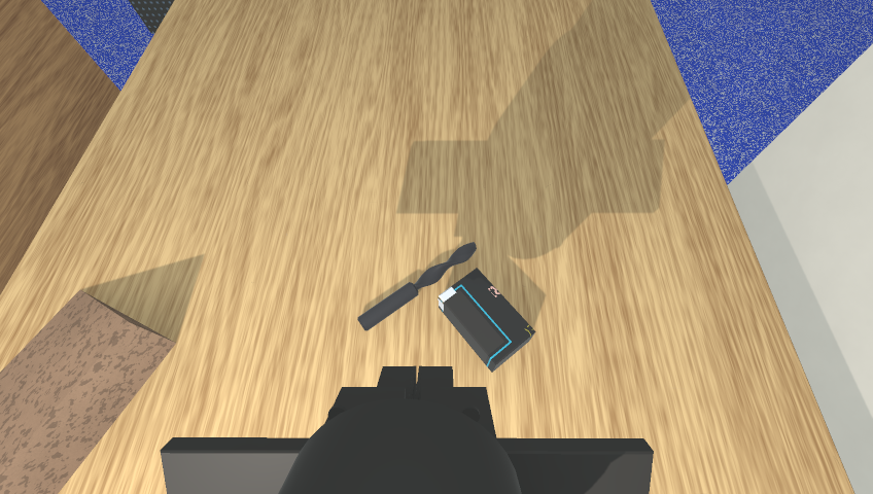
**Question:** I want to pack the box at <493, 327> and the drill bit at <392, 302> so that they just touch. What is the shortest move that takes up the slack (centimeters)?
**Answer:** 1.3

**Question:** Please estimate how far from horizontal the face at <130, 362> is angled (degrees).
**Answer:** 90

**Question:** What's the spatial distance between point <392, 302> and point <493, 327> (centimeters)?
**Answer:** 6.4

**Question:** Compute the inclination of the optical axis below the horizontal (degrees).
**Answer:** 61

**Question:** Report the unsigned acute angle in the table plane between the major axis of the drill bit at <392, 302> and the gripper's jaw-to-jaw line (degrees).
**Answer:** 37

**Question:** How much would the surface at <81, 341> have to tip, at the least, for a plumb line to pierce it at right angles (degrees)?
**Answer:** 26

